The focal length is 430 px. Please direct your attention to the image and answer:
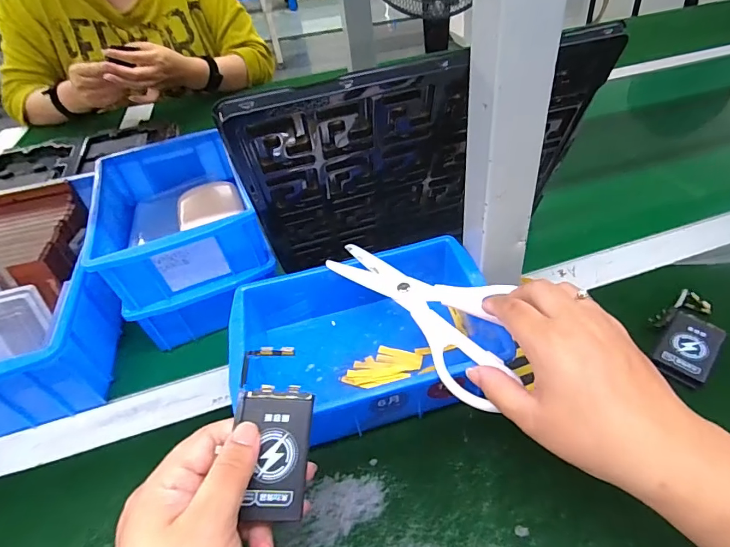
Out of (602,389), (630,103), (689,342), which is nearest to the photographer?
(602,389)

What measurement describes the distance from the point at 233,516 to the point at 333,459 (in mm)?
123

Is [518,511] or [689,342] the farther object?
[689,342]

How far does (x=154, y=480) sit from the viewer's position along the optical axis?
225 millimetres

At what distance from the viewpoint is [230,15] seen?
0.929 meters

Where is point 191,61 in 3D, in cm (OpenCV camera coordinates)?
(-31.6, -39.2, 80.1)

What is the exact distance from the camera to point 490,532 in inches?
10.98

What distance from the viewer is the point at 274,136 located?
0.297 m

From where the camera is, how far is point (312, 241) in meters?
0.421

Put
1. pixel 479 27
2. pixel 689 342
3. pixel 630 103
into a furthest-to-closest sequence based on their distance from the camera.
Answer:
pixel 630 103, pixel 689 342, pixel 479 27

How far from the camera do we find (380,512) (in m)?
0.299

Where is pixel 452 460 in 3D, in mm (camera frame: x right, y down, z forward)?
(65, 135, 315)

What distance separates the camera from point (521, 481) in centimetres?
29.3

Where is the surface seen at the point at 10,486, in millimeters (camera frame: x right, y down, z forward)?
(-260, 157, 352)

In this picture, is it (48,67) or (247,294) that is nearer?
(247,294)

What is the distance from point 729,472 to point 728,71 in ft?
4.823

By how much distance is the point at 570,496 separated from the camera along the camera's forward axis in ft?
0.926

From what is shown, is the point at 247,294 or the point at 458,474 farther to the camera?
the point at 247,294

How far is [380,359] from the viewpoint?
0.375 meters

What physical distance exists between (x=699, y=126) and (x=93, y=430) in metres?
1.682

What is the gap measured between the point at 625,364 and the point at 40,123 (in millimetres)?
1120

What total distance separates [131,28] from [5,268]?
0.704 meters
